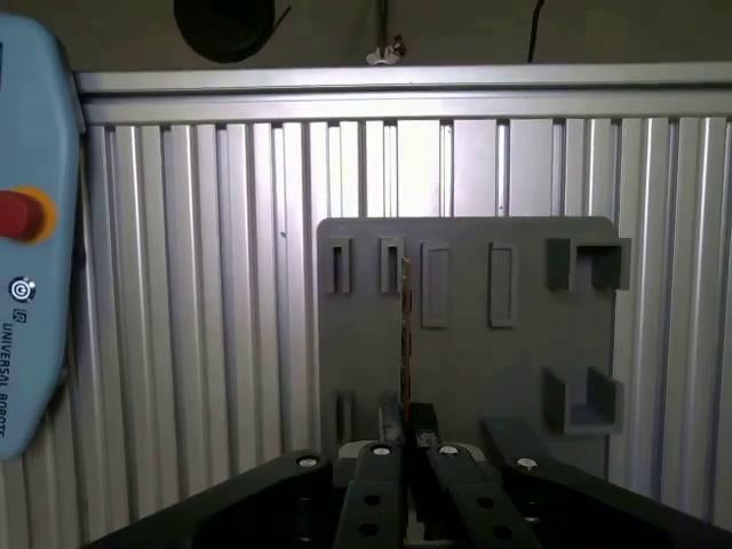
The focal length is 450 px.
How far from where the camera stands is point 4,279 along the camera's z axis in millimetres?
295

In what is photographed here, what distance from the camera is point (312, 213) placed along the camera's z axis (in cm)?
32.2

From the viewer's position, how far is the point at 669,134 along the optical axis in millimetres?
315

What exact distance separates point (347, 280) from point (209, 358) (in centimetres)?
12.0

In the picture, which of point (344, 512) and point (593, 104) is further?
point (593, 104)

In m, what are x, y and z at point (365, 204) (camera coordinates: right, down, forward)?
(-0.001, -0.053, 0.321)

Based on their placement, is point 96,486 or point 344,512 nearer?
point 344,512

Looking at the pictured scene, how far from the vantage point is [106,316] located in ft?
1.08

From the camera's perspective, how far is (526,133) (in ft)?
1.03

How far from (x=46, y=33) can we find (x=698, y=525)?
0.39 meters

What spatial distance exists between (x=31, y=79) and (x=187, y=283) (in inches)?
6.27

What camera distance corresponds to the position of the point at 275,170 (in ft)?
1.05

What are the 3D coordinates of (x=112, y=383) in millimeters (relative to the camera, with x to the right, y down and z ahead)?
(-189, 78, 334)

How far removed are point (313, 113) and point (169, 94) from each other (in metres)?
0.10

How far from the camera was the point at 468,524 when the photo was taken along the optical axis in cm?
8.2

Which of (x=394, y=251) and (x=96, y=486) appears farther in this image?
(x=96, y=486)

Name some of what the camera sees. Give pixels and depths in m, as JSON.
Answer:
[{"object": "desk", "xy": [206, 286], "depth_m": 0.327}, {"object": "grey fixture plate", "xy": [469, 343], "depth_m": 0.320}, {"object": "blue teach pendant", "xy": [29, 228], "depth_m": 0.279}]

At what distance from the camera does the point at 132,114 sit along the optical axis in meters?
0.32
